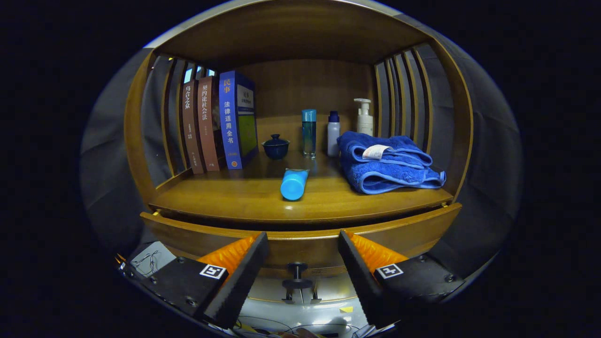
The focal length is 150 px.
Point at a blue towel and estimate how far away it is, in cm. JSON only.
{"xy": [376, 177], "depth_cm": 21.1}
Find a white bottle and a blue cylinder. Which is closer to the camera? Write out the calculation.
White bottle: at (364, 119), depth ~ 36.8 cm
Blue cylinder: at (295, 176), depth ~ 21.2 cm
Comparison: 21.2 < 36.8
Closer to the camera: blue cylinder
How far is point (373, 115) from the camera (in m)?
0.447
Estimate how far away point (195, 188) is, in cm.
23.7
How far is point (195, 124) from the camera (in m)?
0.275
